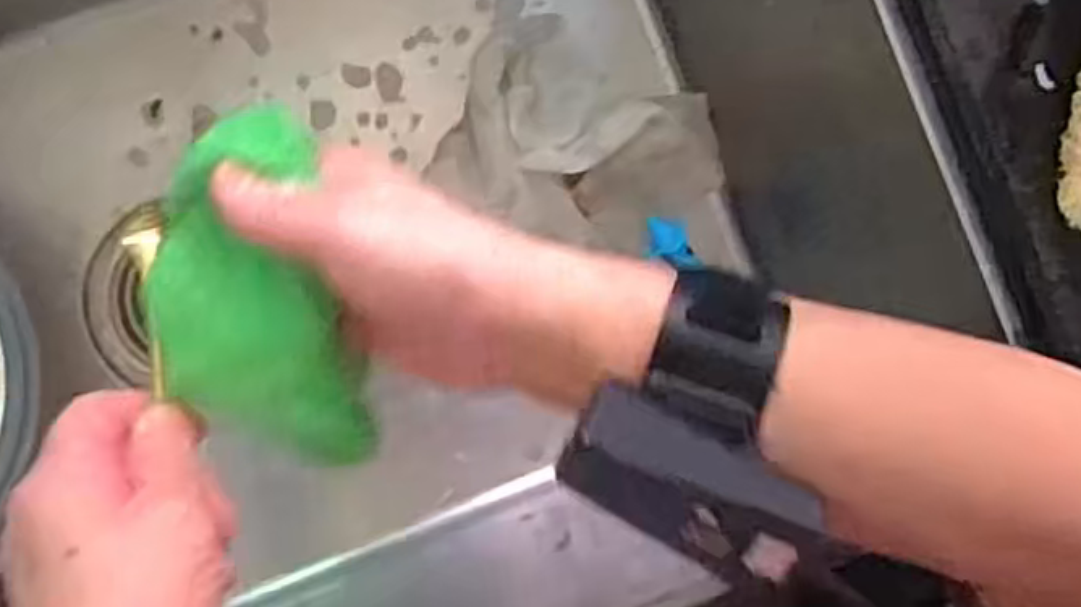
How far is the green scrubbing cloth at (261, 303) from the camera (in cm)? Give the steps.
Endpoints: (254, 104), (325, 465)
Actual span ~ 12.7 cm
Span in the image = sqrt((325 - 254)**2 + (465 - 104)**2) = 368 px
Focal length ~ 1020 px
Depth = focal length * actual span / span in the image = 1020 * 12.7 / 368 = 35.2 cm
